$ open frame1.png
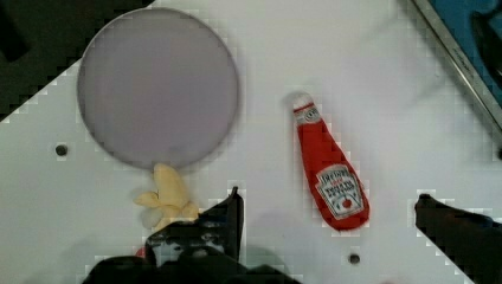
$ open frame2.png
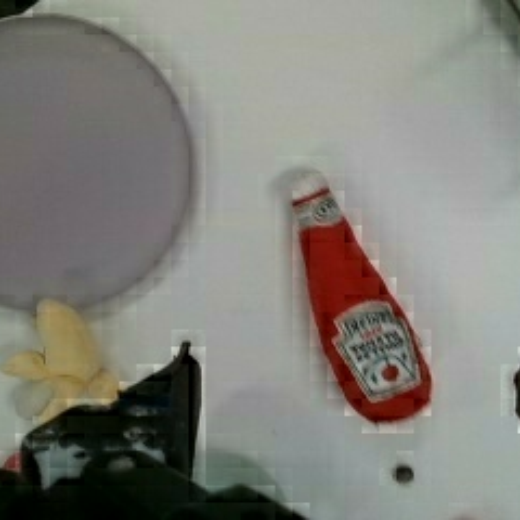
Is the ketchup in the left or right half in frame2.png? Right
